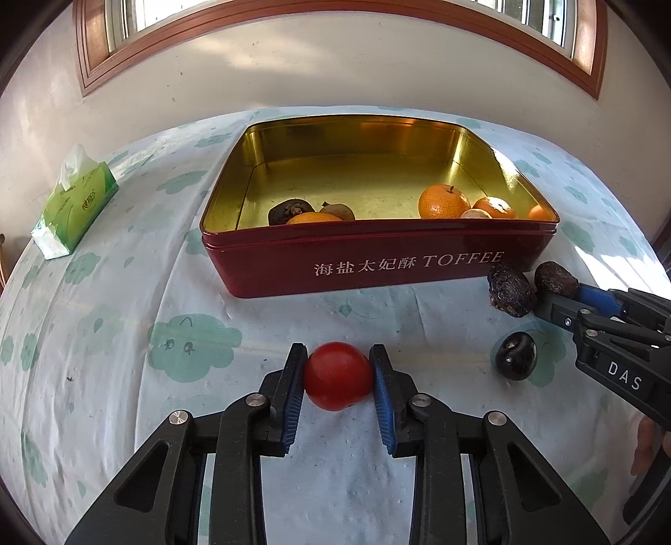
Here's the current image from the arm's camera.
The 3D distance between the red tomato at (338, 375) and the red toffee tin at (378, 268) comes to seven centimetres.
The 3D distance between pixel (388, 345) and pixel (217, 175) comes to twenty-five centimetres.
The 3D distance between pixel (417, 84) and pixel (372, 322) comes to fifty-nine centimetres.
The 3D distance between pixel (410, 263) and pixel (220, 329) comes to twelve centimetres.
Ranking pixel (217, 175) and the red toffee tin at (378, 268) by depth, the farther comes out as pixel (217, 175).
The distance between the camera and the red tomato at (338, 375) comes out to ten centimetres.
